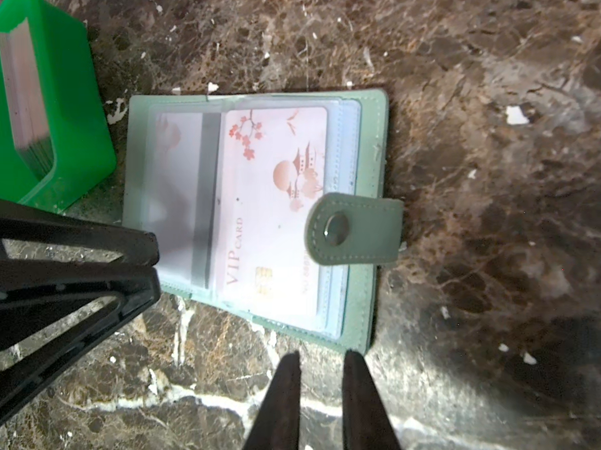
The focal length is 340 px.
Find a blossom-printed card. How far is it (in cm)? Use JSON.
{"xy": [272, 140], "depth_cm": 16.3}
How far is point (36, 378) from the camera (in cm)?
12.5
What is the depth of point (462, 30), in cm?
13.3
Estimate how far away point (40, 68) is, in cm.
20.2
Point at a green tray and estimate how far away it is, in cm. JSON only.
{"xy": [66, 75], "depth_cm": 21.5}
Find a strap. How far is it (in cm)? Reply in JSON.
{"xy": [353, 227], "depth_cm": 11.1}
